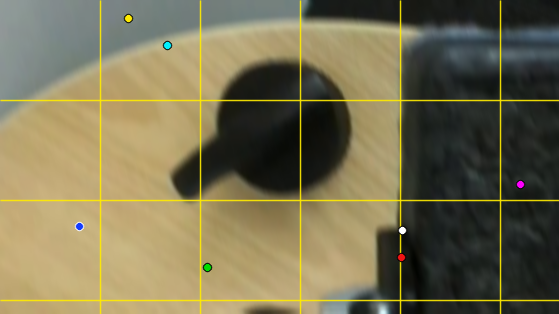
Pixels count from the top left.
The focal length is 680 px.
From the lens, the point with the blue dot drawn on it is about 43 cm away.
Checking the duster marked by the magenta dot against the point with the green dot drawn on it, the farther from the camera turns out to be the point with the green dot drawn on it.
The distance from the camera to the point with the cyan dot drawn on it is 38 cm.
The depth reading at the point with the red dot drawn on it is 14 cm.
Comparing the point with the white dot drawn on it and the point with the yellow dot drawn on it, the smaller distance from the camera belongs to the point with the white dot drawn on it.
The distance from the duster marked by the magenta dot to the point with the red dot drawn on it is 3 cm.
